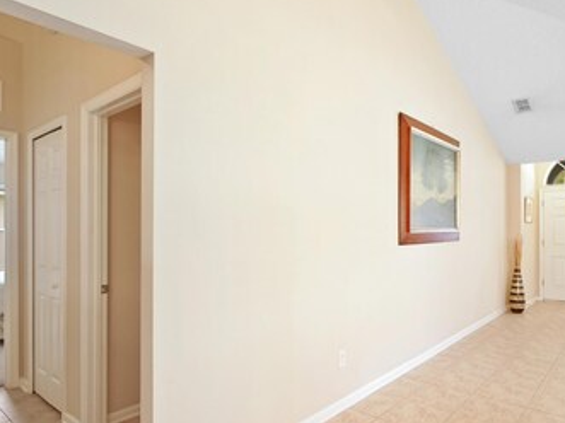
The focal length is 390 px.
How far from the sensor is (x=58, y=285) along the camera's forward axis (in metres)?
2.83

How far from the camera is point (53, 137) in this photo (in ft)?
9.93

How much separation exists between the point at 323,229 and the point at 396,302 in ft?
3.63

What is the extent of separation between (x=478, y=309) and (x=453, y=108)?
2479 millimetres

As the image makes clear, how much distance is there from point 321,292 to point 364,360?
746 mm

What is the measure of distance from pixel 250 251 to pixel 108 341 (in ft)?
3.95

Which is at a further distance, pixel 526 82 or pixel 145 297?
pixel 526 82

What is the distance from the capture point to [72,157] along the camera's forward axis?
2.75 metres

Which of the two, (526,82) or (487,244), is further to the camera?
(487,244)

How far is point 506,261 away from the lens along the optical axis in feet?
17.7

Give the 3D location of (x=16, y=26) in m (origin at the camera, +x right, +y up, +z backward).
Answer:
(-2.04, 1.44, -3.56)

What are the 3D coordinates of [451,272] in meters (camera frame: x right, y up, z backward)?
(1.85, -0.66, -3.89)

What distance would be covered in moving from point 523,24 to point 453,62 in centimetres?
83

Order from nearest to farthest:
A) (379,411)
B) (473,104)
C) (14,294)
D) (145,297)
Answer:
(145,297) < (379,411) < (14,294) < (473,104)

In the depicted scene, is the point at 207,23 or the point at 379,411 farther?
the point at 379,411

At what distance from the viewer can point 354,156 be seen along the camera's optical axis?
9.14 ft

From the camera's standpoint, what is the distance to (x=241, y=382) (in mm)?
2016

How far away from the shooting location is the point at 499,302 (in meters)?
5.08

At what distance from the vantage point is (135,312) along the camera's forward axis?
2.73 meters

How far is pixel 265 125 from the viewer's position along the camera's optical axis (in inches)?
87.2

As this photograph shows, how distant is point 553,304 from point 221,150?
20.7ft

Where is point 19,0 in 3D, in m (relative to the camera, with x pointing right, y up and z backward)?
(-0.85, 0.69, -1.50)

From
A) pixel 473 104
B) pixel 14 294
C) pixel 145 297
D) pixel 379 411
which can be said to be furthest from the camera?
pixel 473 104
